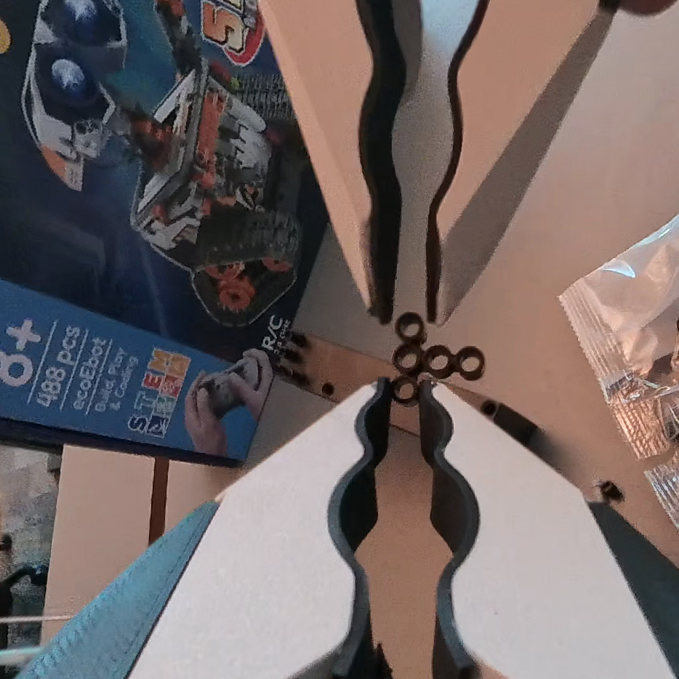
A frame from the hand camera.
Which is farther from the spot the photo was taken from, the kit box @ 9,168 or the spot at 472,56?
kit box @ 9,168
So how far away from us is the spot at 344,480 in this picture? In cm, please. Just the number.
10
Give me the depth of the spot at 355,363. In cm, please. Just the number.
25
